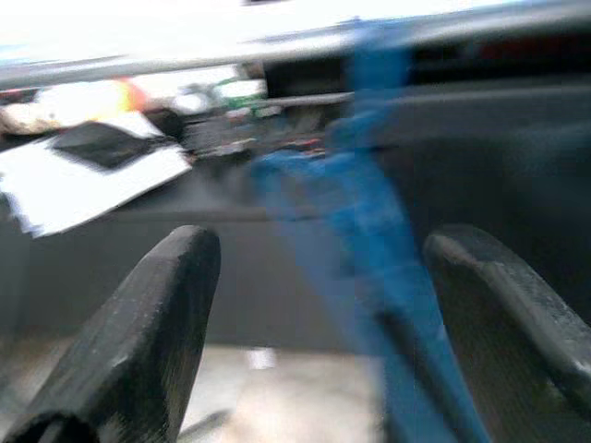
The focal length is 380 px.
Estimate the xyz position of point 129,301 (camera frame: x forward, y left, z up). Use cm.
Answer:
(6.3, 2.9, -1.3)

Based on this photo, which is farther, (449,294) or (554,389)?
(449,294)

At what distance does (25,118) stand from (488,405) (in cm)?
99.5

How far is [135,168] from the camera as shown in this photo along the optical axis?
1.756 ft

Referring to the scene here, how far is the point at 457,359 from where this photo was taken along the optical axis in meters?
0.084

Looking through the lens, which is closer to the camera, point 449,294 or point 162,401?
point 162,401

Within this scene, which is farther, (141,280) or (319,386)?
(319,386)

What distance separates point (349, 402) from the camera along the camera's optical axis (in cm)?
83.4

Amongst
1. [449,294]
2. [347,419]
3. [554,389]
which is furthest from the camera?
[347,419]

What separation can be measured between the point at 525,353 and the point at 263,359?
879 mm

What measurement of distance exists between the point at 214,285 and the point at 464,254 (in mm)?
61

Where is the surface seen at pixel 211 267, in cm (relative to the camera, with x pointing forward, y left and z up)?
(9.4, 2.2, -1.1)

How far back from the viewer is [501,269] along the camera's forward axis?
2.82 inches

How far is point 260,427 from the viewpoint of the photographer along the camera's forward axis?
799 millimetres

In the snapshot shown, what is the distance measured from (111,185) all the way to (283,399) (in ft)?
1.960

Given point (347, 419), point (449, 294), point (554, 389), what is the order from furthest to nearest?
1. point (347, 419)
2. point (449, 294)
3. point (554, 389)

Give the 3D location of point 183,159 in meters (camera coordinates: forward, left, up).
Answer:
(0.569, 0.178, 0.097)

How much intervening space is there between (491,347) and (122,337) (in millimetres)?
65

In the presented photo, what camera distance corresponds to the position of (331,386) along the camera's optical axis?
86.2 centimetres

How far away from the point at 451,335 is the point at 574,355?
0.104 feet

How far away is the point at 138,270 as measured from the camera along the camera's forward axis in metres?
0.071

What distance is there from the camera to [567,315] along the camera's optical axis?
0.062m

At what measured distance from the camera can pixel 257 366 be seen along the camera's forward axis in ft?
2.946
